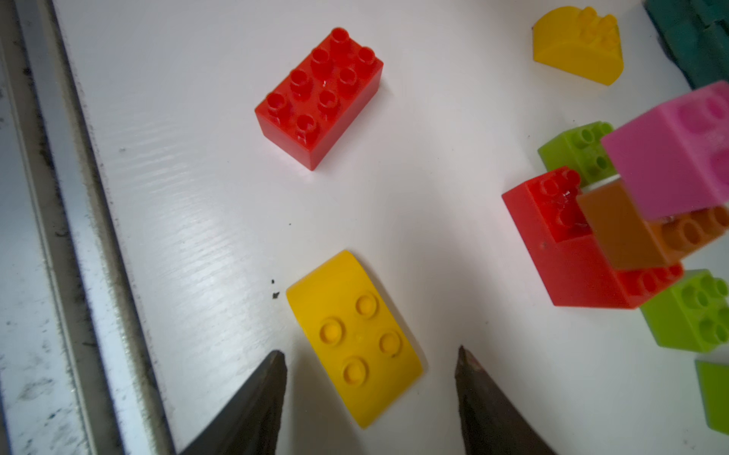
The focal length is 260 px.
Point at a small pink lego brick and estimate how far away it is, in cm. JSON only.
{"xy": [666, 150], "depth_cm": 7.8}
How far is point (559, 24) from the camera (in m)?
0.18
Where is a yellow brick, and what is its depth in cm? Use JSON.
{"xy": [368, 357], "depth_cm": 9.8}
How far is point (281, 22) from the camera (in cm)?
15.2
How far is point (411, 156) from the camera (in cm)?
14.6
